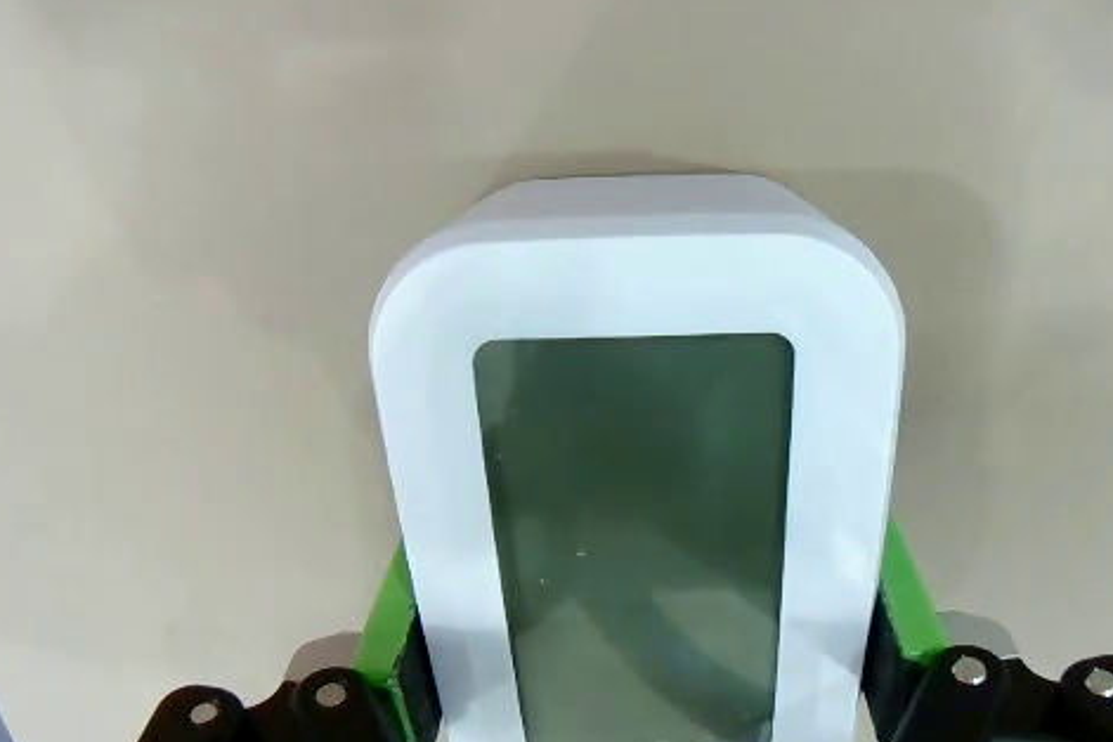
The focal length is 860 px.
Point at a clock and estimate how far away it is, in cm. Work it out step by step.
Pixel: (634, 504)
Opposite edges: (399, 521), (886, 510)
Size in pixels = sqrt((886 - 399)^2 + (521 - 510)^2) = 487 px
Physical size: about 6.7 cm
Depth = focal length * physical size / size in pixels = 860 * 6.7 / 487 = 11.8 cm
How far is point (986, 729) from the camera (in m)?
0.089
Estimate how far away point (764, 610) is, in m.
0.119
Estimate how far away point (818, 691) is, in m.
0.123
